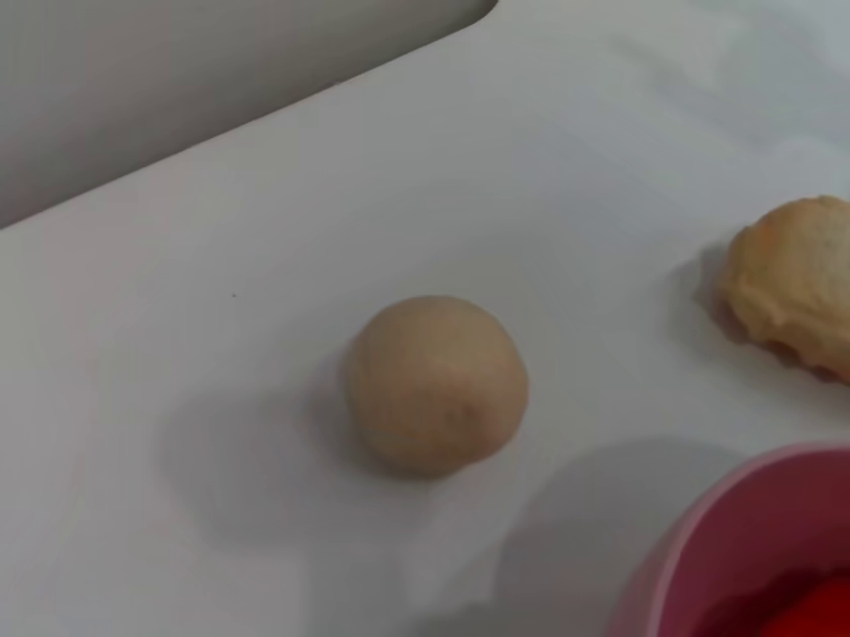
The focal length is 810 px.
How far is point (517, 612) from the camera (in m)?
0.26
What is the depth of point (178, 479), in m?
0.27
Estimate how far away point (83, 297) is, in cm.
30.7
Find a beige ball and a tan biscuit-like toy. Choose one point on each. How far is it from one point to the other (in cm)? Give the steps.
Beige ball: at (437, 385), depth ≈ 24.9 cm
Tan biscuit-like toy: at (797, 284), depth ≈ 29.3 cm
Offset in the image plane ≈ 13.4 cm
Depth offset = 29.3 - 24.9 = 4.4 cm
Total distance = √(offset in the image plane² + depth offset²) = √(13.4² + 4.4²) = 14.1 cm
